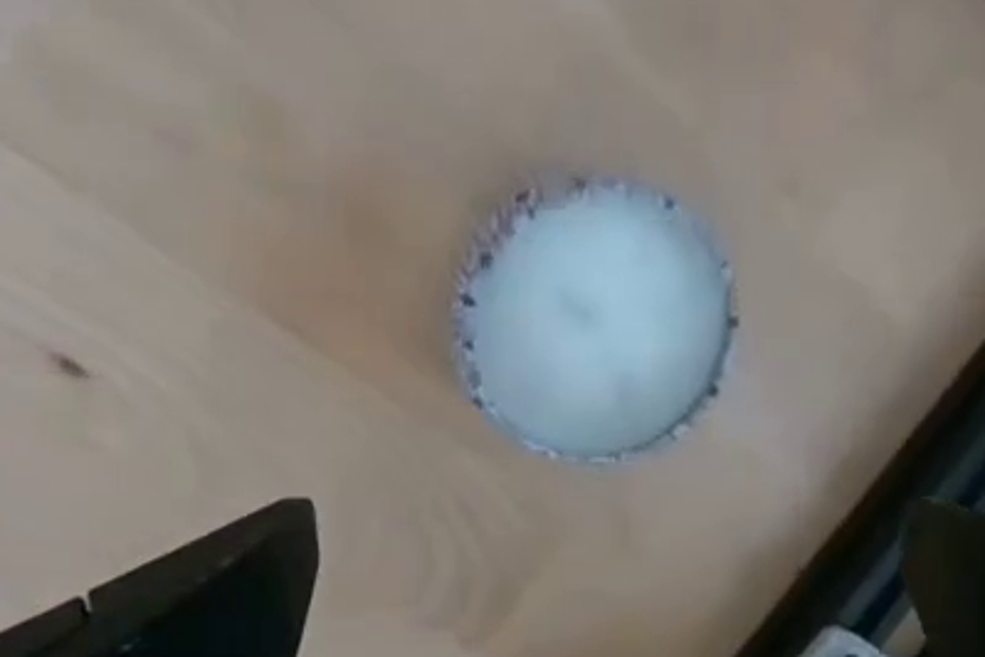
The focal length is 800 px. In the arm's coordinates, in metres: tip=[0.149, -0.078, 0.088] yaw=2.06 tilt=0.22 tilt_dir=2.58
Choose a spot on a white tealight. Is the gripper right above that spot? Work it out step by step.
White tealight: at (598, 314)
Spot straight below the gripper: (520, 404)
Error right in the image ≈ 0.017 m
Error up in the image ≈ 0.019 m
Image right, in the arm's axes = (cos(yaw), sin(yaw)) = (cos(2.06), sin(2.06)) = (-0.470, 0.883)
Image up, in the arm's axes = (-sin(yaw), cos(yaw)) = (-0.883, -0.470)
Move = error right * image right + error up * image up = 0.017 * (-0.470, 0.883) + 0.019 * (-0.883, -0.470) = (-0.025, 0.006) m
Goal = tip + move = (0.149, -0.078) + (-0.025, 0.006) = (0.124, -0.072) m
Length of the move = sqrt((-0.025)^2 + 0.006^2) = 0.026 m
Lined up (within 0.02 m)? 0.026 >= 0.02, so no
